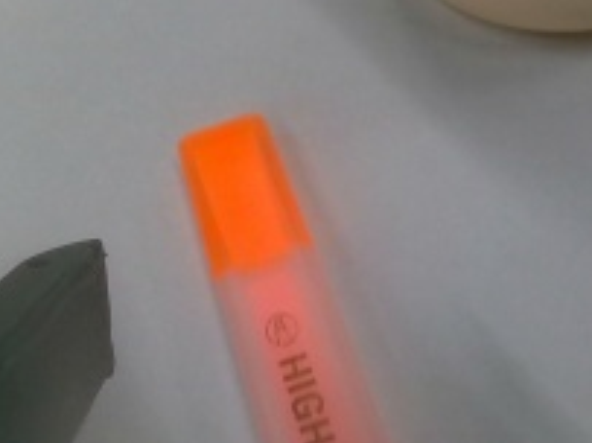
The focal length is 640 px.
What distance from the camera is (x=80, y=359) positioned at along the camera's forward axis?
88 mm

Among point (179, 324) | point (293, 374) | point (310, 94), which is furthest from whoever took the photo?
point (310, 94)

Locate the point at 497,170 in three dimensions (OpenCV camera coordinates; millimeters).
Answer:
(50, -13, 157)

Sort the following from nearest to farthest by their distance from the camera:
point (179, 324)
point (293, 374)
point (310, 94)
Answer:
point (293, 374) < point (179, 324) < point (310, 94)

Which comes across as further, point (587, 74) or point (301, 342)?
point (587, 74)

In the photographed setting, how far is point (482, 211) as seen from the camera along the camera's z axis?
0.153m

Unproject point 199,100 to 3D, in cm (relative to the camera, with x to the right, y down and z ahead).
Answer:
(-2.7, -3.4, 17.9)

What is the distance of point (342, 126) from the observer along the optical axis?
0.169 m

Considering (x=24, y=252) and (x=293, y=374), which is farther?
(x=24, y=252)

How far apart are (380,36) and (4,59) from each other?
114 mm

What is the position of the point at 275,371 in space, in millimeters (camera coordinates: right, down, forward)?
(-4, 31, 130)

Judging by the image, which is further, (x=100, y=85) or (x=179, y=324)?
(x=100, y=85)

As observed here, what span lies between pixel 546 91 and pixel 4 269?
0.487 feet

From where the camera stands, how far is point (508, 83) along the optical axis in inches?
6.59

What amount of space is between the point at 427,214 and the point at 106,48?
0.108 m

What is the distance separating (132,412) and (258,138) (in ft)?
0.231

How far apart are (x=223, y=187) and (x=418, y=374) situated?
0.203 ft

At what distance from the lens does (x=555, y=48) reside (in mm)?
170

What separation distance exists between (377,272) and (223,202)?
0.040 m

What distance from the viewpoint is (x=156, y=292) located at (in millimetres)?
156

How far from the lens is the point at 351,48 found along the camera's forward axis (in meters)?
0.179

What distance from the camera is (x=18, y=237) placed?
0.552ft

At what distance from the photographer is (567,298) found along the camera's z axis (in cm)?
14.2
